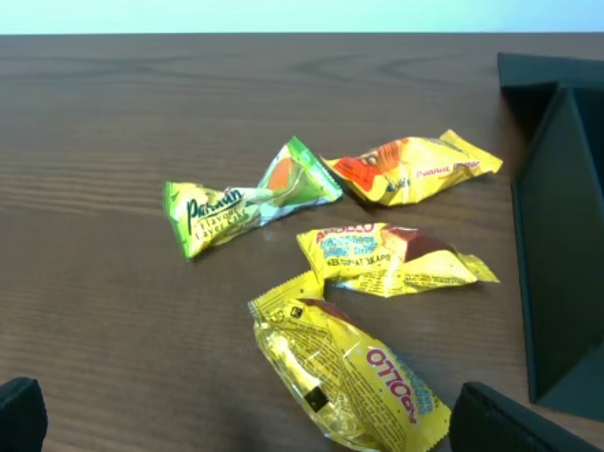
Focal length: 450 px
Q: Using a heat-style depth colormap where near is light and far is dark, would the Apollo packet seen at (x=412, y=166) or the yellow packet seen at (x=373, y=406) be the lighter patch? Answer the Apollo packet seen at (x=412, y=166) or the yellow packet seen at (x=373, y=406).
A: the yellow packet
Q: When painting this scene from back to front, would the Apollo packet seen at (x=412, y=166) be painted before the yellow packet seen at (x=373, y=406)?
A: yes
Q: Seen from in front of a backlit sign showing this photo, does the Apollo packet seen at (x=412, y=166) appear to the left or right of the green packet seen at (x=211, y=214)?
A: right
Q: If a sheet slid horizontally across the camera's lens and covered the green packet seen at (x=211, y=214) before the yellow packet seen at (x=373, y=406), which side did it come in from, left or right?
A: left
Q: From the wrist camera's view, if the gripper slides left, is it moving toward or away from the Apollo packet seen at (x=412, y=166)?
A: away from
